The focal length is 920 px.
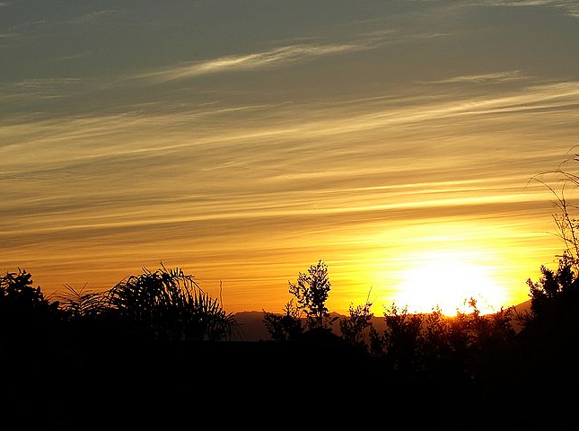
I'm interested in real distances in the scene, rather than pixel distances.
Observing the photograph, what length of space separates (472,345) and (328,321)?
5.48 metres

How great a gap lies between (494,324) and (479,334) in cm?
85

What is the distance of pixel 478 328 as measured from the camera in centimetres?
3045

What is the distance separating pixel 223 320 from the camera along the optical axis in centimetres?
1897

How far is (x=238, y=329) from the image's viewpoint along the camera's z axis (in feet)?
62.2

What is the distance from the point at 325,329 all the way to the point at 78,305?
322 inches

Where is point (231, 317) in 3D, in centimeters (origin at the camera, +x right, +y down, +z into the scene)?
(-122, 213, 1916)

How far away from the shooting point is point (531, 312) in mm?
32127

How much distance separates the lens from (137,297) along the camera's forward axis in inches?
685

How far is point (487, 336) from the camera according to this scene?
29.4 m

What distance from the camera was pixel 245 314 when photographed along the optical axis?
2715 cm

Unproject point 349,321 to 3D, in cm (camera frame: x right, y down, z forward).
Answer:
(205, 363, 3126)

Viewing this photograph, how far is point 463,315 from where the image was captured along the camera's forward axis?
105 ft

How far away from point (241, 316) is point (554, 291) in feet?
46.8

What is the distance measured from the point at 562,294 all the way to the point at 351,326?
7838 millimetres

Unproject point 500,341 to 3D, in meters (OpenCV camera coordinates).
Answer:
(6.28, 3.76, 27.45)

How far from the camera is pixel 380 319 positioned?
33.3 m
